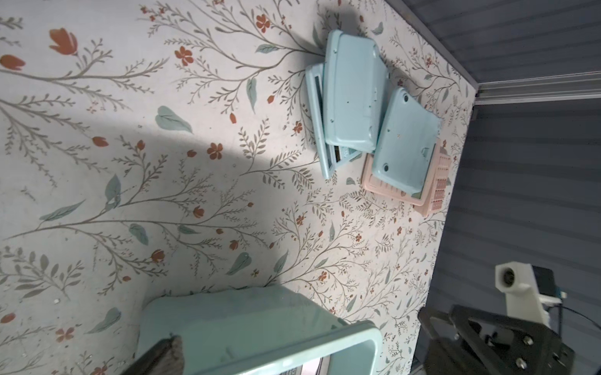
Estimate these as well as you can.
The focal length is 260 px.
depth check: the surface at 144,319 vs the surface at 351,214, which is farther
surface at 351,214
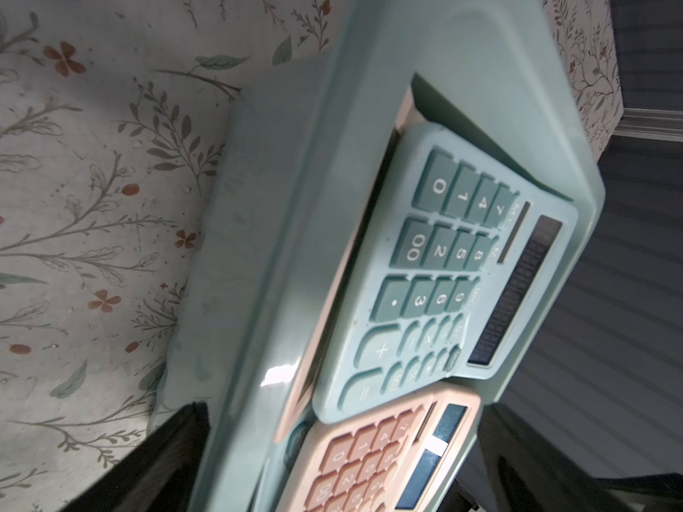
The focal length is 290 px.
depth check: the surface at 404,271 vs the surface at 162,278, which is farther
surface at 162,278
